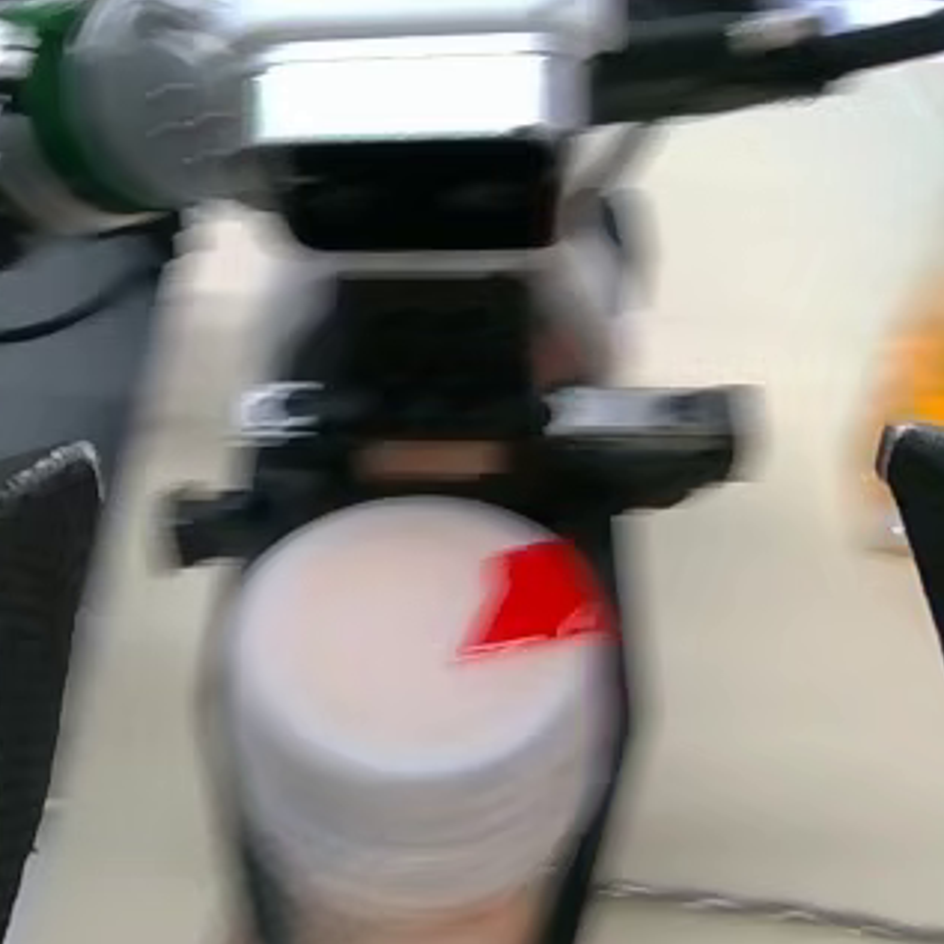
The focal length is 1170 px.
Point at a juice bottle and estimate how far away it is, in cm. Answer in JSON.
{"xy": [421, 775], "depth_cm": 11.4}
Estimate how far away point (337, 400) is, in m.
0.177
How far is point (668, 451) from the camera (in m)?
0.177
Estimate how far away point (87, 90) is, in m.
0.287
